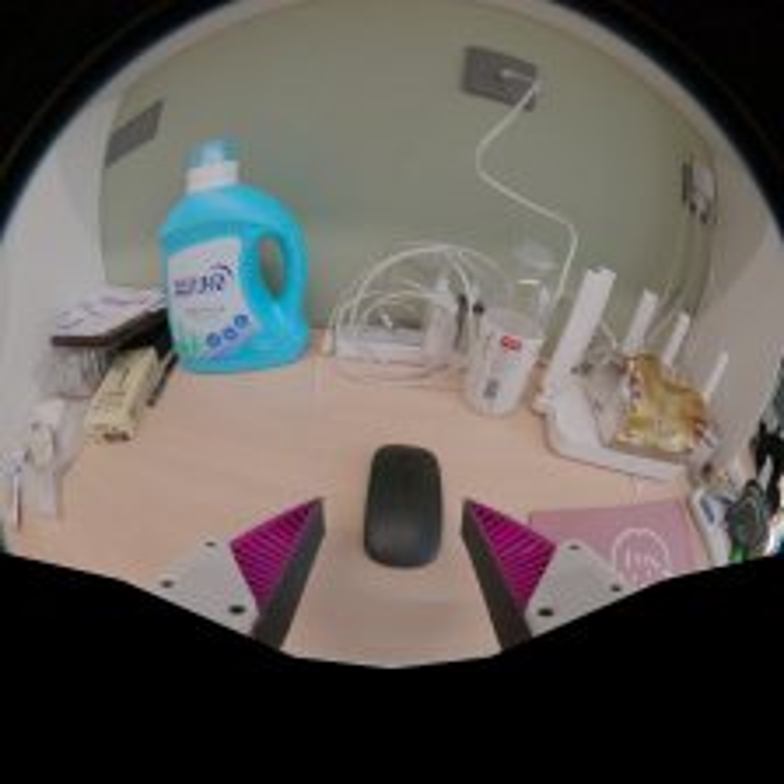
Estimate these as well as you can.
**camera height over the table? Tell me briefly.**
The camera is at 223 mm.

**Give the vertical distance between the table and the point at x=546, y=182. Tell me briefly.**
It's 262 mm up.

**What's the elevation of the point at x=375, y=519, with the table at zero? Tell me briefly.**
It's 28 mm up.

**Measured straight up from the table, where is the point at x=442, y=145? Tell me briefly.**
It's 275 mm up.

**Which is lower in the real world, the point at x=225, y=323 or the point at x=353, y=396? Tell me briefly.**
It's the point at x=353, y=396.

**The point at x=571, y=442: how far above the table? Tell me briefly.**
Its height is 27 mm.

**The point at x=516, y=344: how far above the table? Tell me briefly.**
Its height is 98 mm.

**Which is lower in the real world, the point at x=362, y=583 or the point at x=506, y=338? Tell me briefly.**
It's the point at x=362, y=583.

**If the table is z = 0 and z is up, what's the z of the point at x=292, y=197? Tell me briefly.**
Its height is 193 mm.

